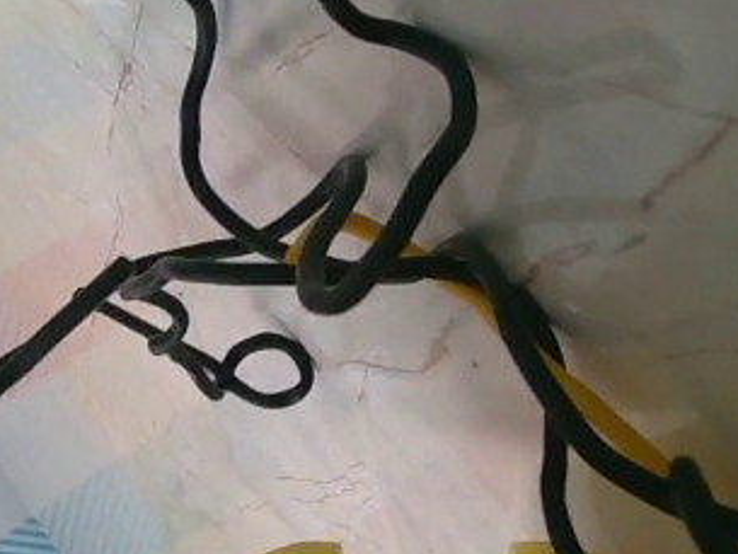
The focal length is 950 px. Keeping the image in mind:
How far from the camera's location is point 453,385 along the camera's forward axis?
0.311 ft

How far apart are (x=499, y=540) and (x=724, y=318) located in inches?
2.10

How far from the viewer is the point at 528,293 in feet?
0.250

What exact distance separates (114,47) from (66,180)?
5.4 cm

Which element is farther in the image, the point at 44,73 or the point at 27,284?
the point at 27,284

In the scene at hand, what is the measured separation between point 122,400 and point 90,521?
0.716 feet

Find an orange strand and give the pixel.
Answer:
(603,410)

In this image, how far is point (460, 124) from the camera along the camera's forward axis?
6.6 cm

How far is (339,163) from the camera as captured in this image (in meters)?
0.087

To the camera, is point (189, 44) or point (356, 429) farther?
point (356, 429)

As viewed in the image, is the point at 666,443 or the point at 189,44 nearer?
the point at 666,443

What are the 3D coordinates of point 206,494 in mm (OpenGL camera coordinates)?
(-35, -47, -209)

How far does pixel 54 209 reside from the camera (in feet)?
0.593

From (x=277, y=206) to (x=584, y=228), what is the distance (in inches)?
1.79

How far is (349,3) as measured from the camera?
0.069m

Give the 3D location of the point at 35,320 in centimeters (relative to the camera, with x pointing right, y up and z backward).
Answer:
(-9.0, -1.1, -26.0)

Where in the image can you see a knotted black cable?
(192, 107)

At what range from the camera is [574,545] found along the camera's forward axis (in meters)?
0.076

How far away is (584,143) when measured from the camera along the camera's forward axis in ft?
0.204
